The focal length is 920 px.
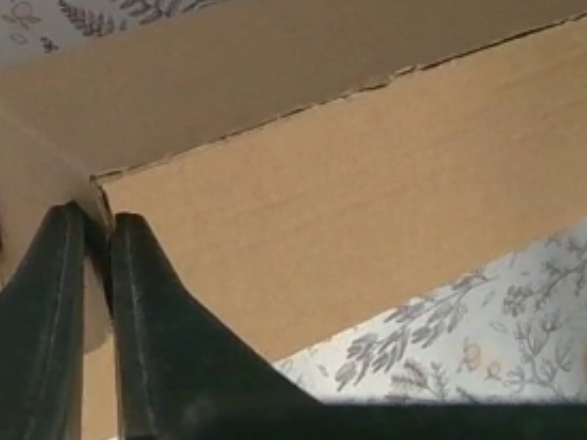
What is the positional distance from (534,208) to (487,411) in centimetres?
21.9

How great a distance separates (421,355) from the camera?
19.76 inches

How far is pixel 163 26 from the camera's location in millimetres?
190

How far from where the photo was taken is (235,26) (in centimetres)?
18.9

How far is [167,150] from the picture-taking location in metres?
0.15

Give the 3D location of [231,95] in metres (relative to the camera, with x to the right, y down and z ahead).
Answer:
(-0.011, -0.022, 0.164)

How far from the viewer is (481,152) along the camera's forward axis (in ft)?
0.77

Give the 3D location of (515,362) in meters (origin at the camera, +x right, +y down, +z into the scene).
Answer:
(0.117, 0.075, 0.543)

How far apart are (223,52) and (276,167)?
0.03 metres

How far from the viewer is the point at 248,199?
0.20 meters

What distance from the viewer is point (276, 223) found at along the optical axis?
202 millimetres

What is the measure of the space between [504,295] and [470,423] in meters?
0.51

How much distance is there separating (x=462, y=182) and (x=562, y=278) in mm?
342

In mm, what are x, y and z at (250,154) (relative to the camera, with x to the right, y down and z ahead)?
(-9, -14, 195)

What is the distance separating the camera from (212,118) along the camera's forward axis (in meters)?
0.16

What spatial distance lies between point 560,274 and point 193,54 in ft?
1.35

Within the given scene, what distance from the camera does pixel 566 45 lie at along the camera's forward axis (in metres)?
0.24
